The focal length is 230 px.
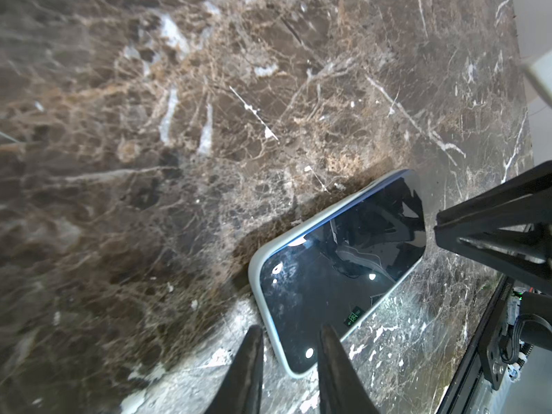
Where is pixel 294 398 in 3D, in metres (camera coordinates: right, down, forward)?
(0.011, 0.106, 0.136)

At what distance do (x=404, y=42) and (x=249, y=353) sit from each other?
0.797 ft

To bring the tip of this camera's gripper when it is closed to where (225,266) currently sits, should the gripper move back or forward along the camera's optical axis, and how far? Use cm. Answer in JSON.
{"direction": "forward", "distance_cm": 2.3}

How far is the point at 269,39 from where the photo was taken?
130 millimetres

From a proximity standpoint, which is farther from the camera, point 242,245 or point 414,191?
point 414,191

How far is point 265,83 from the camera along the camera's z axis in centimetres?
12.8

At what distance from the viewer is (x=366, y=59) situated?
0.169 meters

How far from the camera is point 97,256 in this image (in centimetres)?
9.3

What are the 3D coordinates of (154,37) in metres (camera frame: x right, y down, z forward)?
(-0.052, -0.068, 0.103)

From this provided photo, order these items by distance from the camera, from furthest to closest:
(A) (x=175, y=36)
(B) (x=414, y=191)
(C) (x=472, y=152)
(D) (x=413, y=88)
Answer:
(C) (x=472, y=152), (D) (x=413, y=88), (B) (x=414, y=191), (A) (x=175, y=36)

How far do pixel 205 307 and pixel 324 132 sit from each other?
0.116 m

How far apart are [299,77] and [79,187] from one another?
12.0 centimetres

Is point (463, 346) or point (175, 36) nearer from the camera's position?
point (175, 36)

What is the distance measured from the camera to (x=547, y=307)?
10.34 inches

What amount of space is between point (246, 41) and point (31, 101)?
9.2 centimetres

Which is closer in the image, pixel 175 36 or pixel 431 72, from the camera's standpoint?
pixel 175 36

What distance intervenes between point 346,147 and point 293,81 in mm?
54

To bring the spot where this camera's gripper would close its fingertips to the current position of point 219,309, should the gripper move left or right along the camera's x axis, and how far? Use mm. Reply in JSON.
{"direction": "left", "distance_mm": 32}

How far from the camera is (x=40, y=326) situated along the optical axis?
0.086 metres

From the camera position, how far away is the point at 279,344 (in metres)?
0.119

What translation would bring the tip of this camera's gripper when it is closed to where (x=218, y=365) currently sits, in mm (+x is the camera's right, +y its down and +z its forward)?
(-33, 21, 21)

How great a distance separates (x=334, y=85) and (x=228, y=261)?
0.125 m

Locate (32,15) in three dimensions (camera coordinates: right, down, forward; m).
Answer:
(-0.084, -0.062, 0.085)

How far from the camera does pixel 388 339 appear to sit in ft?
0.592

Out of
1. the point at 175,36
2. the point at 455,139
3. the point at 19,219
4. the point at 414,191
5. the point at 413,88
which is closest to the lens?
the point at 19,219

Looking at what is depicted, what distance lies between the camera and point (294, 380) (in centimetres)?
13.6

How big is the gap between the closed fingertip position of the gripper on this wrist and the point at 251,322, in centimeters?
3.5
